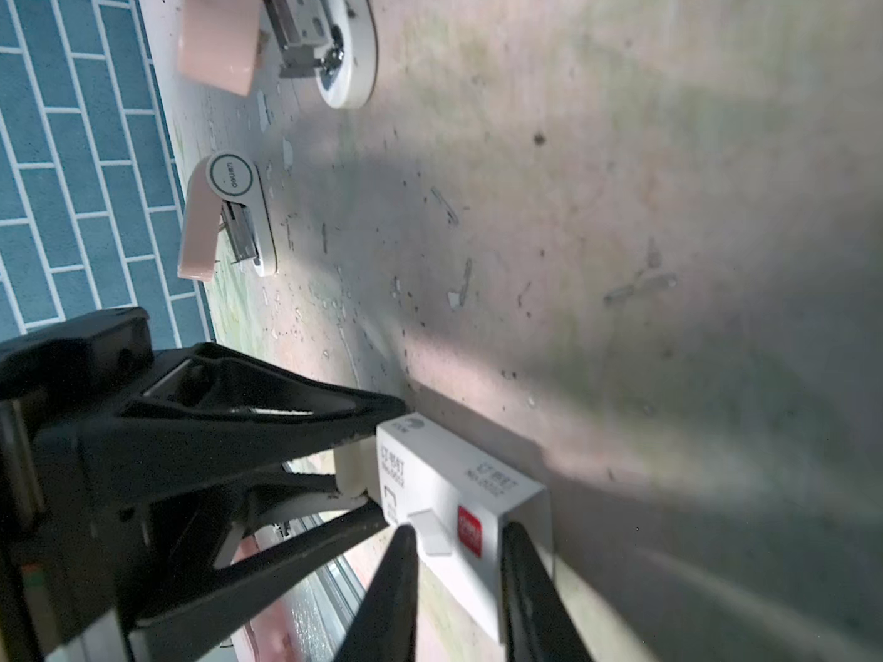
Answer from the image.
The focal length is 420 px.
Would the gripper come within 0.8 in of the box at x=449, y=491 if it went straight ahead? Answer yes or no.
Yes.
Is the smaller-looking stapler at x=227, y=204 farther from the camera than the box at x=449, y=491? Answer farther if so, closer if not.
farther
To be placed on the smaller-looking stapler at x=227, y=204, does the box at x=449, y=491 have to go down or up in the frame?
up
The box at x=449, y=491 stays where it is. Does the smaller-looking stapler at x=227, y=204 need to be moved left or right to reach it?
right
